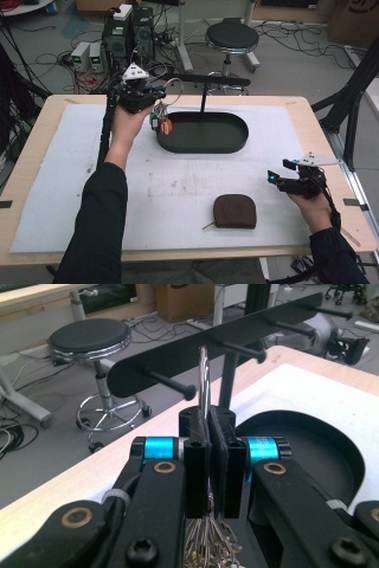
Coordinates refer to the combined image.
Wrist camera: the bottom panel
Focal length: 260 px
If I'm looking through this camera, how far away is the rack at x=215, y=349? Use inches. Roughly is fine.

8in

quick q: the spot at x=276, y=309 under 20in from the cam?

yes

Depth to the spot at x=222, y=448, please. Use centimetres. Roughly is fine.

8cm

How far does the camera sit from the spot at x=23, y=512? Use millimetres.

296mm

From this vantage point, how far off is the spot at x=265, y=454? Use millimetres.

86mm

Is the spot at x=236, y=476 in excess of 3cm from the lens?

yes

